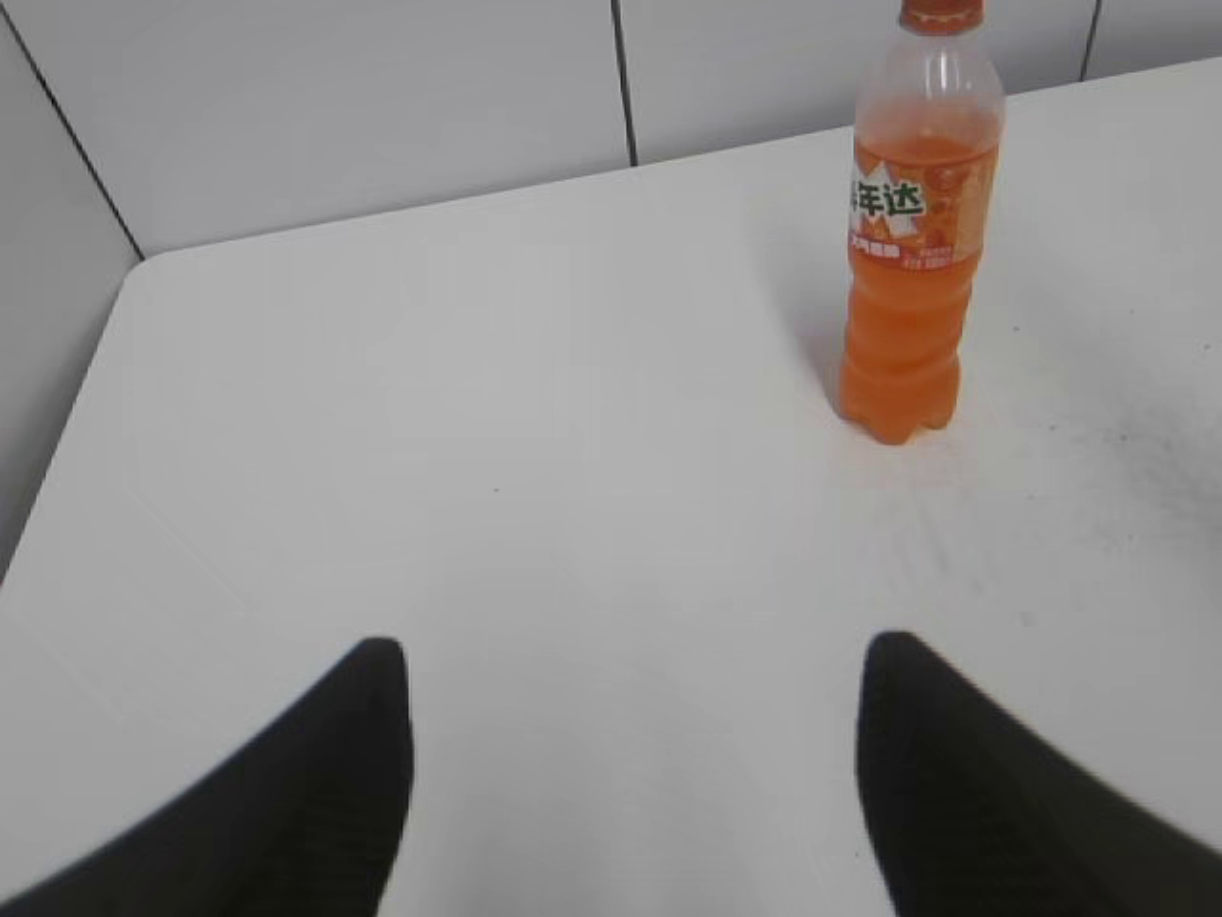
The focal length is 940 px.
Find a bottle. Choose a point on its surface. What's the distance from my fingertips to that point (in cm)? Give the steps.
Where the fingertips would meet: pixel (632, 704), depth ≈ 12.0 cm
Bottle: pixel (917, 230), depth ≈ 39.9 cm
Forward = object depth − fingertip depth = 39.9 − 12.0 = 27.9 cm
Right of the fingertips ≈ 12.7 cm
Down from the fingertips ≈ -11.9 cm
Distance = √(forward² + right² + down²) = √(27.9² + 12.7² + (-11.9)²) = 32.9 cm
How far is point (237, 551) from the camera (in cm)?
50.1
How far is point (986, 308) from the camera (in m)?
0.56
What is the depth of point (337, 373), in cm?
59.8
